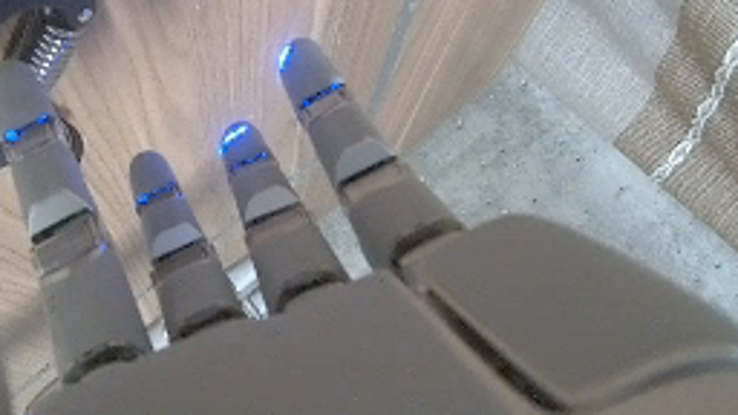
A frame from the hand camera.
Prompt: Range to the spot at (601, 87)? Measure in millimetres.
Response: 769 mm.

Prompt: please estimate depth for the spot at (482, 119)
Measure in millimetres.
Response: 858 mm.

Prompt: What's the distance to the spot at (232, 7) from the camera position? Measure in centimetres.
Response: 28 cm.

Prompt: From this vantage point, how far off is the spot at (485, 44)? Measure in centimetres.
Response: 68 cm.

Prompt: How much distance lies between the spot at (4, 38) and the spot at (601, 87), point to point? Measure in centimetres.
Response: 68 cm.

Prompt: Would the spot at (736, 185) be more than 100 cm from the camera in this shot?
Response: No.

